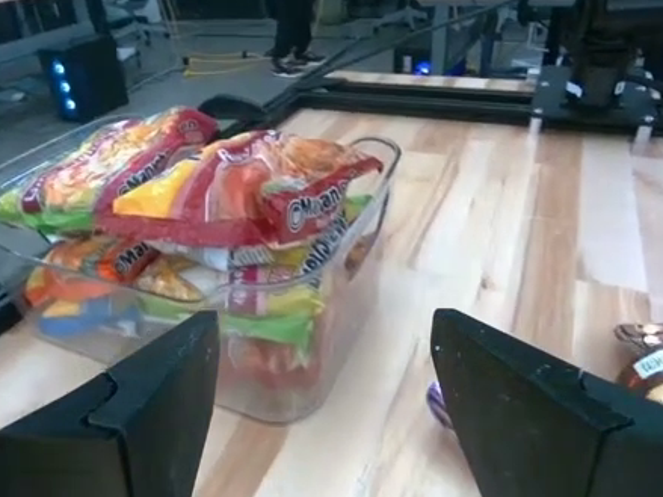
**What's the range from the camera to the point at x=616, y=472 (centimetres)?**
5.9

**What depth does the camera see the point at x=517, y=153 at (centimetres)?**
54.8

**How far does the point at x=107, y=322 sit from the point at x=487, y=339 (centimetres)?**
27.0

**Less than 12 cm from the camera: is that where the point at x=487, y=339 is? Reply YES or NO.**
YES.

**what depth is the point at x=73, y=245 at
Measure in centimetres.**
28.6

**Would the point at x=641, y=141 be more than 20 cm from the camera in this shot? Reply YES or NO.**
YES.

